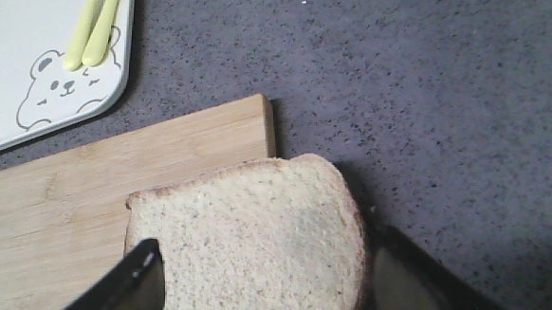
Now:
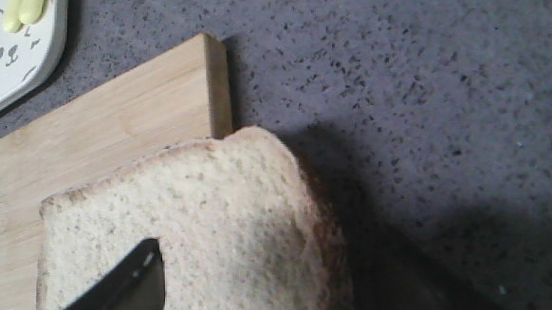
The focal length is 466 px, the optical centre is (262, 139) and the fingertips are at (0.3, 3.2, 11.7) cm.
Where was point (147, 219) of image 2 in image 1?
[227, 208]
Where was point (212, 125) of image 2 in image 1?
[268, 154]
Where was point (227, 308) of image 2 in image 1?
[292, 263]
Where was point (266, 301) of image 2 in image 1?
[320, 258]
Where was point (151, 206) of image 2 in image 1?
[230, 199]
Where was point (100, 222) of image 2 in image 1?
[184, 210]
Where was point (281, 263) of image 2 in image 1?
[331, 236]
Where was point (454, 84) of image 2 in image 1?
[432, 146]
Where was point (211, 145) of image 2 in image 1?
[280, 163]
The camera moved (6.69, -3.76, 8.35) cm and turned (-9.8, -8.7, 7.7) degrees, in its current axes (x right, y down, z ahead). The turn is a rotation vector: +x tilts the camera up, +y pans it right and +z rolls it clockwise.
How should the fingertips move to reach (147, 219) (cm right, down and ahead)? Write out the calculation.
Same point in image 1: (227, 208)
Lens distortion: small
Corrected for the turn = (227, 208) rotated by (9.8, 8.7, -7.7) degrees = (302, 127)
Disparity in x = 302 - 147 = 155 px
Pixels from centre = 302 - 262 = 40 px
Depth = (focal length * move right - pixels from centre * move ahead) / disparity = (466 * 6.69 - 40 * 8.35) / 155 = (3117.54 - 334) / 155 = 2783.54 / 155 = 18.0 cm
Right of the camera = (x - centre x) * depth / focal length = (147 - 262) * 18.0 / 466 = -4.4 cm
Down from the camera = (y - centre y) * depth / focal length = (219 - 139) * 18.0 / 466 = 3.1 cm
From the fingertips = (right, down, depth) - fingertips = (-4.4, 3.1, 18.0) - (0.3, 3.2, 11.7) = (-4.7, -0.1, 6.3) cm
Between the fingers? no
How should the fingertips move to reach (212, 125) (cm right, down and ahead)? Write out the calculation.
Same point in image 1: (268, 154)
Lens distortion: small
Corrected for the turn = (268, 154) rotated by (9.8, 8.7, -7.7) degrees = (336, 68)
Disparity in x = 336 - 212 = 124 px
Pixels from centre = 336 - 262 = 74 px
Depth = (focal length * move right - pixels from centre * move ahead) / disparity = (466 * 6.69 - 74 * 8.35) / 124 = (3117.54 - 617.9) / 124 = 2499.64 / 124 = 20.2 cm
Right of the camera = (x - centre x) * depth / focal length = (212 - 262) * 20.2 / 466 = -2.2 cm
Down from the camera = (y - centre y) * depth / focal length = (125 - 139) * 20.2 / 466 = -0.6 cm
From the fingertips = (right, down, depth) - fingertips = (-2.2, -0.6, 20.2) - (0.3, 3.2, 11.7) = (-2.5, -3.8, 8.5) cm
Between the fingers? no
